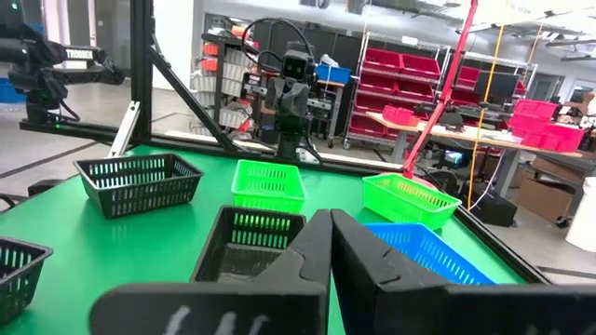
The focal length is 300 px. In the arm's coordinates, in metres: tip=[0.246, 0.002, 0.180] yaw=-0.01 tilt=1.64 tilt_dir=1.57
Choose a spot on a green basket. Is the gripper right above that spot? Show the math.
Green basket: pixel (400, 199)
Where the gripper would land: below the picture
Offset right in the picture ≈ 0.183 m
Offset up in the picture ≈ 0.380 m
Picture right, in the arm's axes = (cos(yaw), sin(yaw)) = (cos(-0.01), sin(-0.01)) = (1.000, -0.010)
Picture up, in the arm's axes = (-sin(yaw), cos(yaw)) = (0.010, 1.000)
Move = offset right × picture right + offset up × picture up = 0.183 × (1.000, -0.010) + 0.380 × (0.010, 1.000) = (0.187, 0.378) m
New position = tip + move = (0.246, 0.002) + (0.187, 0.378) = (0.433, 0.380) m
Distance to move = √(0.187² + 0.378²) = 0.422 m
Lined up (within 0.02 m)? 0.422 ≥ 0.02, so no
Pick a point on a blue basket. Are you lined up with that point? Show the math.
Blue basket: pixel (411, 237)
Where the gripper would land: below the picture
Offset right in the picture ≈ 0.175 m
Offset up in the picture ≈ 0.290 m
Picture right, in the arm's axes = (cos(yaw), sin(yaw)) = (cos(-0.01), sin(-0.01)) = (1.000, -0.010)
Picture up, in the arm's axes = (-sin(yaw), cos(yaw)) = (0.010, 1.000)
Move = offset right × picture right + offset up × picture up = 0.175 × (1.000, -0.010) + 0.290 × (0.010, 1.000) = (0.178, 0.288) m
New position = tip + move = (0.246, 0.002) + (0.178, 0.288) = (0.424, 0.290) m
Distance to move = √(0.178² + 0.288²) = 0.339 m
Lined up (within 0.02 m)? 0.339 ≥ 0.02, so no
